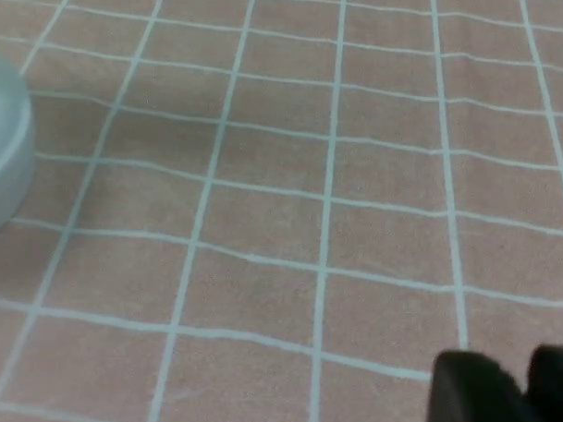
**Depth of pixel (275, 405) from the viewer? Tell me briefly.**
10.4 inches.

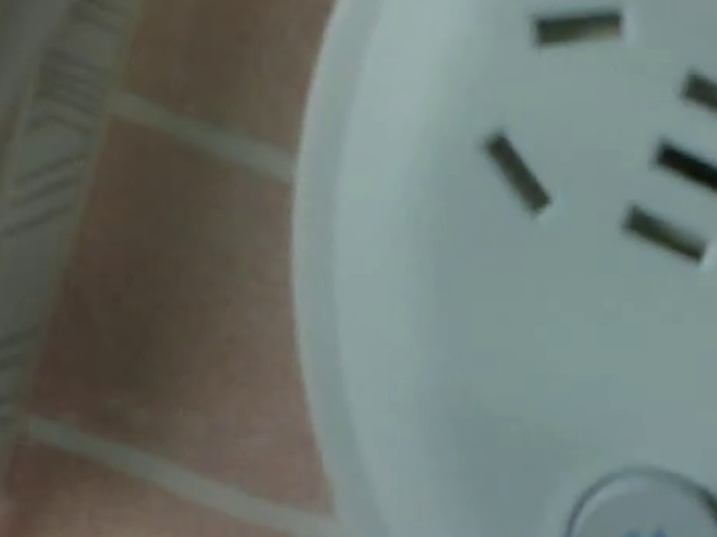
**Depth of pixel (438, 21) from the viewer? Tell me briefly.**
4.9 inches.

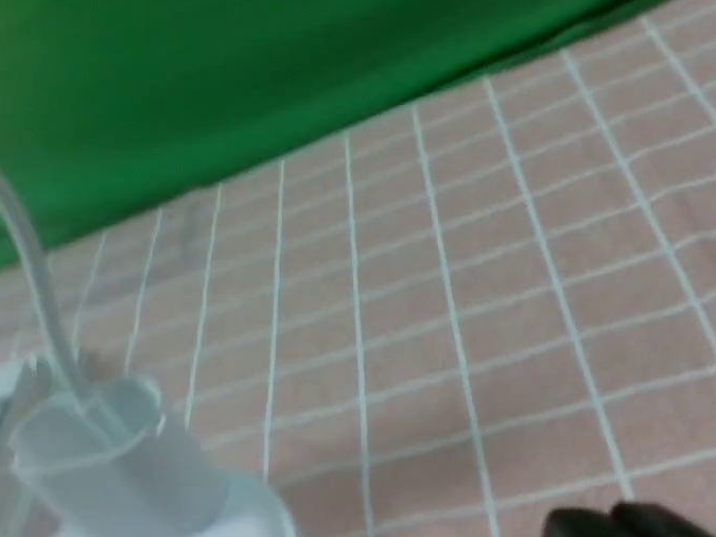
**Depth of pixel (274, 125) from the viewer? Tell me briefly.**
26.3 inches.

